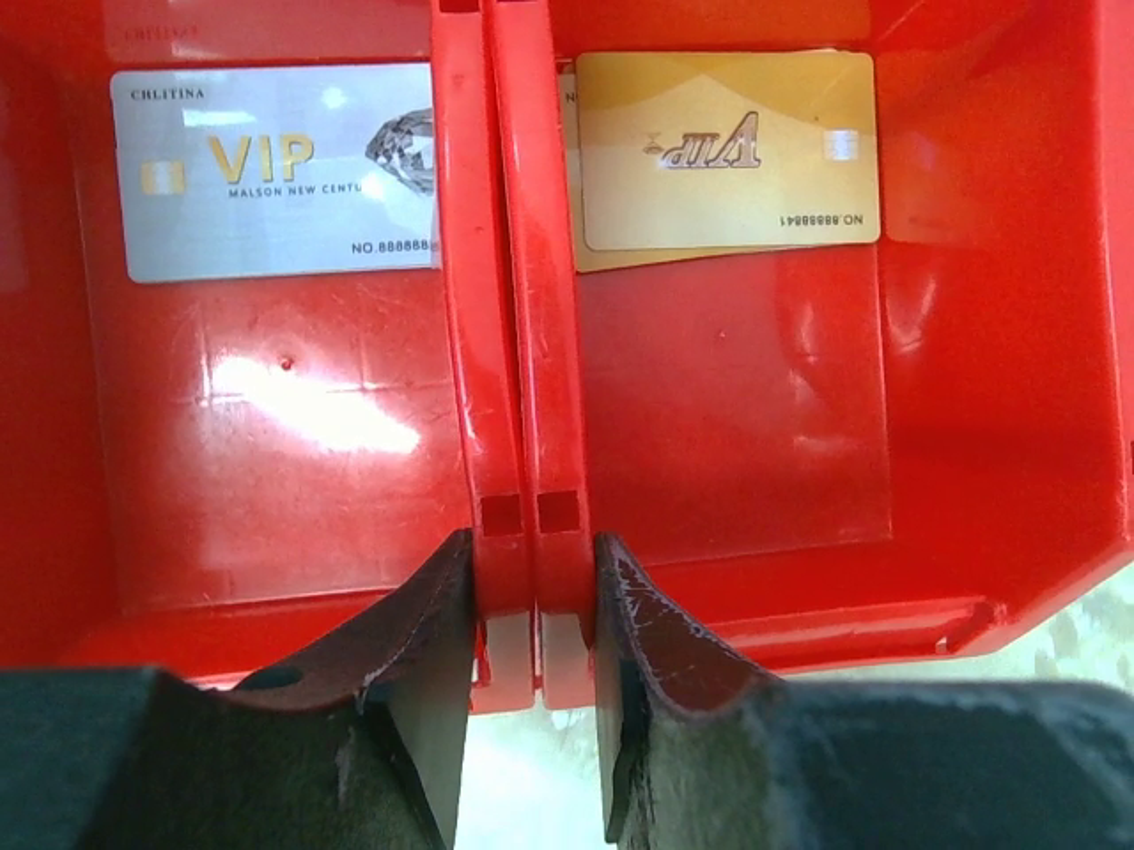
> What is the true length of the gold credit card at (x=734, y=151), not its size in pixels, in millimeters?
83 millimeters
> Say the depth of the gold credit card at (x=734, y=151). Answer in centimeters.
19.1 centimeters
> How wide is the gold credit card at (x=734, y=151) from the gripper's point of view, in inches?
2.1 inches
